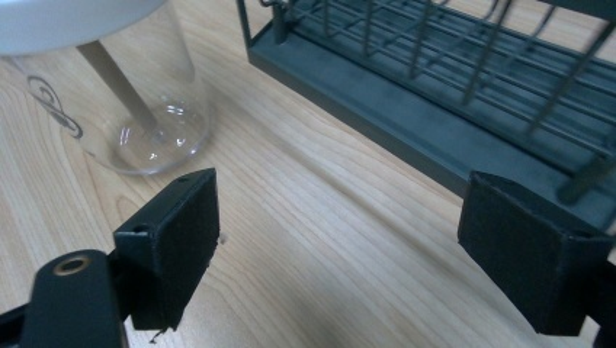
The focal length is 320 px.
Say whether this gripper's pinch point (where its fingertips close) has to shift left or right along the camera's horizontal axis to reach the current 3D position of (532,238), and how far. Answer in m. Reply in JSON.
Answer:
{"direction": "right", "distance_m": 0.040}

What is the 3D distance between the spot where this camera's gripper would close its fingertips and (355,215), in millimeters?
51

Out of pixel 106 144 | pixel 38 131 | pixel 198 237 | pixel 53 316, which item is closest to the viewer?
pixel 53 316

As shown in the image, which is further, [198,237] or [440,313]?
[440,313]

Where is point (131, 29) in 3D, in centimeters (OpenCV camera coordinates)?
(-6.6, -5.4, 11.8)

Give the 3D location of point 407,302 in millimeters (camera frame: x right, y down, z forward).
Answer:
(43, 55, 134)

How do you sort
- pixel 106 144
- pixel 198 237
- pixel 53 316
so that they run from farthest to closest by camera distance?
pixel 106 144 > pixel 198 237 > pixel 53 316

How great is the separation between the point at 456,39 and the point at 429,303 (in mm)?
159

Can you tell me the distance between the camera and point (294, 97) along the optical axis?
0.694ft

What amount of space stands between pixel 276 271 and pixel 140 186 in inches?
3.67

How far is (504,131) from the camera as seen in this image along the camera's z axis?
0.511 ft

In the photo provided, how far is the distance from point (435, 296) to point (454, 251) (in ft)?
0.079

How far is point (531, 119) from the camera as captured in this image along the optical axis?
15.3 centimetres

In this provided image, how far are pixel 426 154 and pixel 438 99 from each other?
0.111 feet

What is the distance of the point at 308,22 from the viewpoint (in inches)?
8.70

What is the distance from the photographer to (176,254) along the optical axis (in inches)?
2.76

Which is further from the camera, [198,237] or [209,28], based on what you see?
[209,28]

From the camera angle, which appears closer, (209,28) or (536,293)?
(536,293)

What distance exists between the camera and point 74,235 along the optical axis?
16.0 centimetres

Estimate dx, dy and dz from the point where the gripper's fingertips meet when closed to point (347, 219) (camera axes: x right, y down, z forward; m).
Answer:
(0.011, 0.016, 0.046)

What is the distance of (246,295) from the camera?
13.9 cm

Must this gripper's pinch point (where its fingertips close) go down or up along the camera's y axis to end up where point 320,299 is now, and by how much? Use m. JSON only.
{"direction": "down", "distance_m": 0.048}

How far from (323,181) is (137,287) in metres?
0.117

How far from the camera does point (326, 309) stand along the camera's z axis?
0.439 ft

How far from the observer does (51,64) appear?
0.372ft

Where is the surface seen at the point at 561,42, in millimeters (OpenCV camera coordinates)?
(189, -97, 233)
